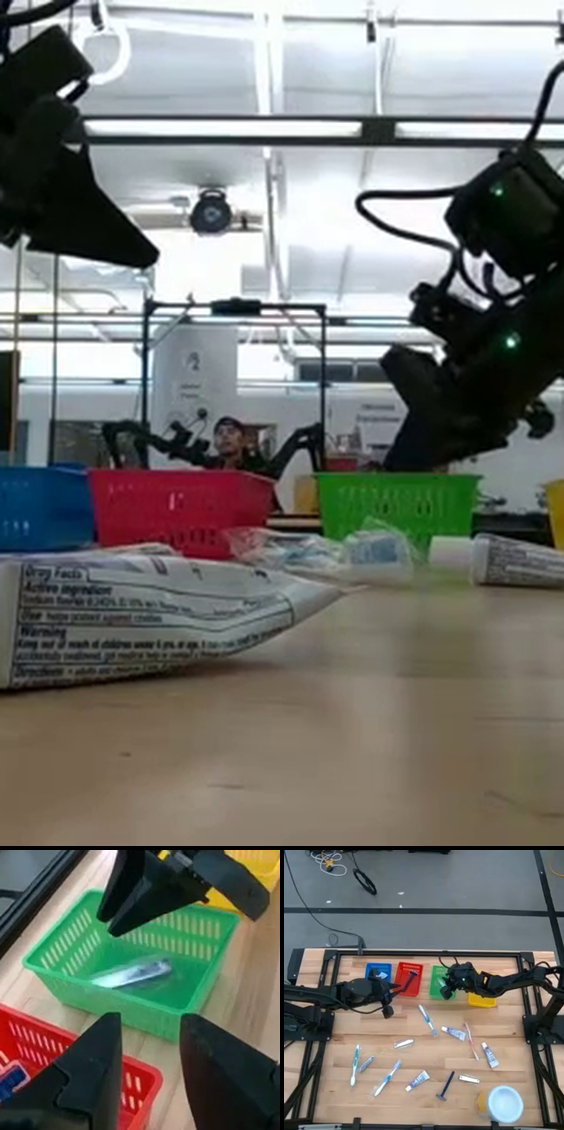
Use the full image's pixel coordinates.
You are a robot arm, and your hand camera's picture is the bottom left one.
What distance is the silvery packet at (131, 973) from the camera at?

about 0.37 m

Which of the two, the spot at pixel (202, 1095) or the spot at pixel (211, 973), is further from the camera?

the spot at pixel (211, 973)

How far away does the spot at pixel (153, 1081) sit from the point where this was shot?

about 0.25 m

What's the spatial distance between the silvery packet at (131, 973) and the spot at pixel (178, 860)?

about 0.12 m

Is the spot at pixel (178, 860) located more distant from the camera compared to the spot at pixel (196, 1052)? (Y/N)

Y

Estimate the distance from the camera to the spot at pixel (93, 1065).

about 0.08 m

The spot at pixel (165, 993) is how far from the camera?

about 0.36 m

